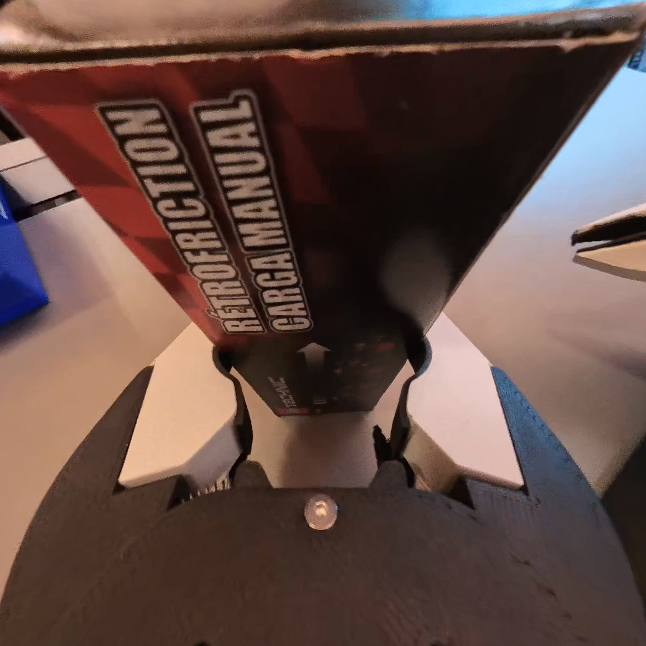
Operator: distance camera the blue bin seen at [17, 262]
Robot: 22.5 cm
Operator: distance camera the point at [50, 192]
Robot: 31.5 cm
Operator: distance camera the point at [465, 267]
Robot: 6.2 cm
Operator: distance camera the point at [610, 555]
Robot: 4.7 cm
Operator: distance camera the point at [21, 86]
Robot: 3.2 cm
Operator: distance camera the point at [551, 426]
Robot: 18.8 cm
